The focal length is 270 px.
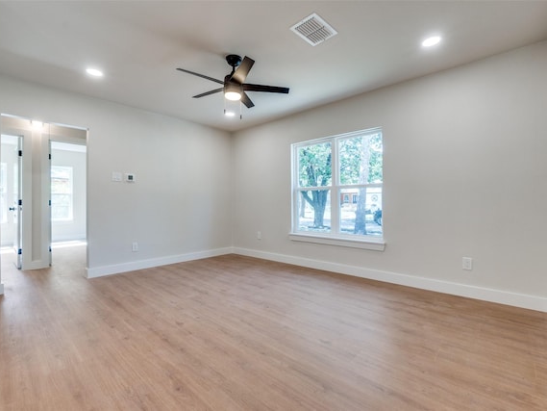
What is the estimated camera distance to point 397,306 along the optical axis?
9.05 ft

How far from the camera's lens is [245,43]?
257 centimetres

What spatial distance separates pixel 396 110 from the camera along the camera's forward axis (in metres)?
3.51

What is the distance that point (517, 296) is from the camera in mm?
2714

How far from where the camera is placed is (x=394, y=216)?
3549 millimetres

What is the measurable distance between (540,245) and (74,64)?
5.16m

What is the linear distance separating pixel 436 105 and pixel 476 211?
130 cm

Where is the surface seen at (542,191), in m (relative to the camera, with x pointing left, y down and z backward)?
(-2.58, -0.14, -2.62)

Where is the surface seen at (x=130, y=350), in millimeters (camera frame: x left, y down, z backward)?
(1048, 1060, -1953)

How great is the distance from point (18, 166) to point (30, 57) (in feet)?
8.62

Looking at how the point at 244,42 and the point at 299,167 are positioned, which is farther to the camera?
the point at 299,167

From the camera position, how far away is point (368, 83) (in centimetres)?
347

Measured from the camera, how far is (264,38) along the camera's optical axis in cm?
251

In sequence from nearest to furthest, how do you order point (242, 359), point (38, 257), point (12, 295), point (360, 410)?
point (360, 410) → point (242, 359) → point (12, 295) → point (38, 257)

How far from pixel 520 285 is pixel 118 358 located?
3.65 m

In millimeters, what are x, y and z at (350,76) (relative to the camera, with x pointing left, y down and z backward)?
(-931, -1564, -3278)

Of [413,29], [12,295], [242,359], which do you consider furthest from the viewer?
[12,295]

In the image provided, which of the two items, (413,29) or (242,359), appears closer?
(242,359)

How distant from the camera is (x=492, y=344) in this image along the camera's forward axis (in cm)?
202

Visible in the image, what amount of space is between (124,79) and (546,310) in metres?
5.16

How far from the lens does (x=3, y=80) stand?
125 inches

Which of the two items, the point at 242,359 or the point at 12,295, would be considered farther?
the point at 12,295

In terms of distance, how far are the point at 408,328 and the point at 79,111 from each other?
477cm
